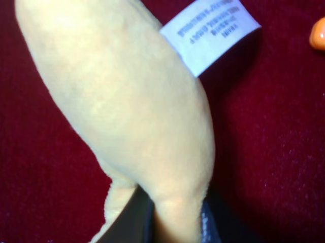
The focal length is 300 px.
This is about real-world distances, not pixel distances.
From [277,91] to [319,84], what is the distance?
1.6 centimetres

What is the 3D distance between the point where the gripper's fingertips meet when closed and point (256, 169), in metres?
0.04

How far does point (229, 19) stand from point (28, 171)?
4.24 inches

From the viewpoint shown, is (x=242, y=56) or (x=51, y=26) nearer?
(x=51, y=26)

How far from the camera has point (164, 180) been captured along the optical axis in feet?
0.30

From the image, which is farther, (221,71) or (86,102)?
(221,71)

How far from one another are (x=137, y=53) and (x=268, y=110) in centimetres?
6.4

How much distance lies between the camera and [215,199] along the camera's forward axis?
10.5cm

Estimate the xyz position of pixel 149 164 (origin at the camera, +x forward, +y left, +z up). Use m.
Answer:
(0.091, 0.004, -0.012)

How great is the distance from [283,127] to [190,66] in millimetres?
55

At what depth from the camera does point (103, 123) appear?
0.09 m

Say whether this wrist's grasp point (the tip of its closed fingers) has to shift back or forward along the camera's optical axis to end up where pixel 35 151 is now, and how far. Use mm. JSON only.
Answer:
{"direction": "forward", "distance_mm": 20}

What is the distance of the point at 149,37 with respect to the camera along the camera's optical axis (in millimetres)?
92

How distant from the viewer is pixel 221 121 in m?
0.13

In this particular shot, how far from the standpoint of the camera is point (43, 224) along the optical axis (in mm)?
142

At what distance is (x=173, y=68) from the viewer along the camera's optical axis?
9.2 centimetres

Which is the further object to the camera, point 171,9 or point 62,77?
point 171,9

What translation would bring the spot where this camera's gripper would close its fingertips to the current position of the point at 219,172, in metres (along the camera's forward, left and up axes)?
(0.011, -0.020, 0.010)

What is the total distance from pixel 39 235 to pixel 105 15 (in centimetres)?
10.7

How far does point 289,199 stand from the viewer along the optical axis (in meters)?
0.13

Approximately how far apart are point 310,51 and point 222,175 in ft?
0.20

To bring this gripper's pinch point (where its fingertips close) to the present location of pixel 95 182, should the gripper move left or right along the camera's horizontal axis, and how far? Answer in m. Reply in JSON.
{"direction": "left", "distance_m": 0.034}

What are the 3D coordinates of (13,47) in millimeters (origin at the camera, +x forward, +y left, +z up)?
(137, 65, 34)

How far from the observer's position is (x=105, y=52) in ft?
0.29

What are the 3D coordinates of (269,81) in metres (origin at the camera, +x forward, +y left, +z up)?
(0.125, -0.044, 0.017)
